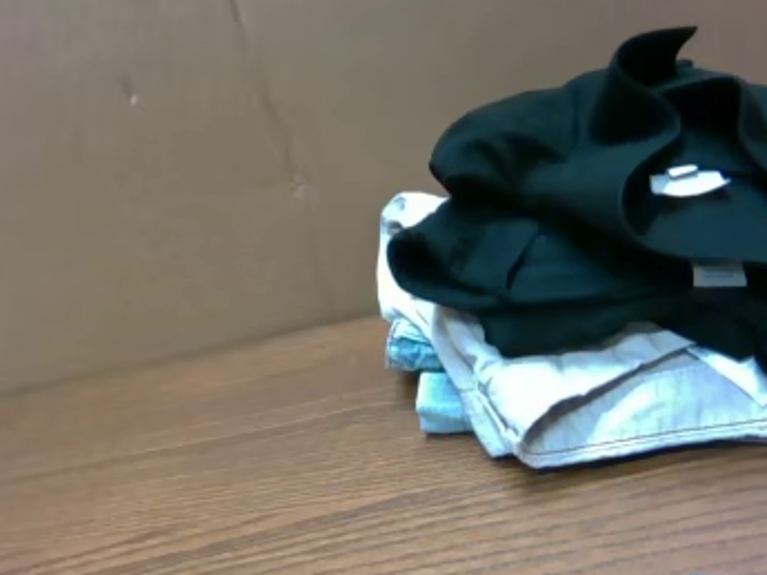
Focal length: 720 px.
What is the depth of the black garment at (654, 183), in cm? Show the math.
Actual size ≈ 14.1 cm
Edge pixels: (645, 320), (666, 32)
Size in pixels = √((666 − 645)² + (320 − 32)²) = 289 px
Depth = focal length × actual size ÷ size in pixels = 720 × 14.1 ÷ 289 = 35.1 cm
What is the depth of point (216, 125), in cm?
57.0
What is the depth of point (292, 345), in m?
0.64
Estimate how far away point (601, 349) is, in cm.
36.6
